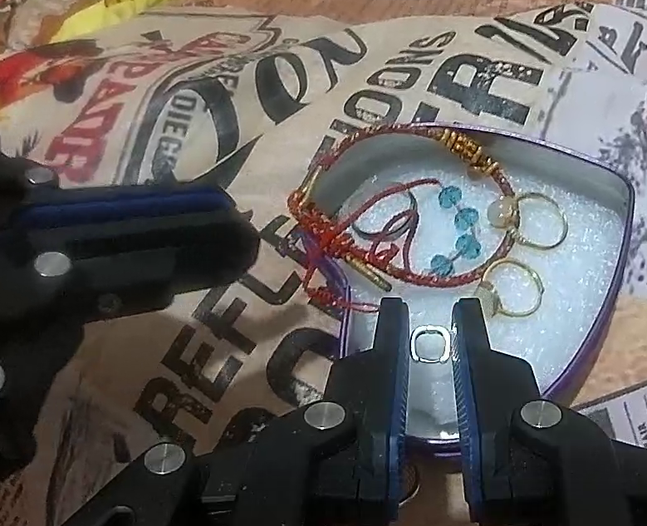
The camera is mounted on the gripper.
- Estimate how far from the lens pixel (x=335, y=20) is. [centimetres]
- approximately 38.3 cm
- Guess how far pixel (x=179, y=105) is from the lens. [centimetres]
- approximately 24.7 cm
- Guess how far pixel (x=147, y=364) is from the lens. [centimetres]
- approximately 15.8 cm
